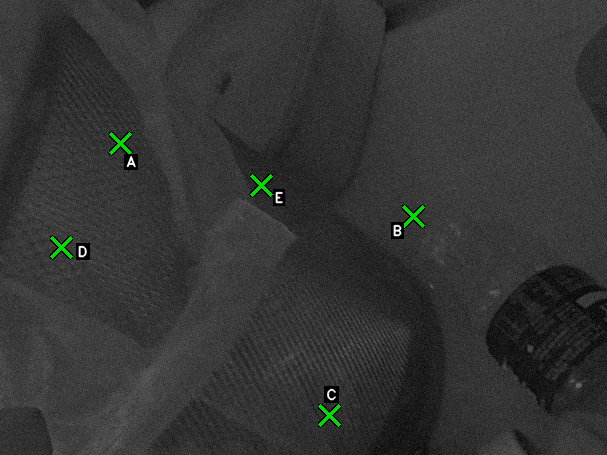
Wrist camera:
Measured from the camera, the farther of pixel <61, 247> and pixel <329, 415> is pixel <329, 415>.
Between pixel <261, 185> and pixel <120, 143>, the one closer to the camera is pixel <120, 143>.
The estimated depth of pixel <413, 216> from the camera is 0.40 m.
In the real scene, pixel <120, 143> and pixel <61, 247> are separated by 0.04 m, point to point.
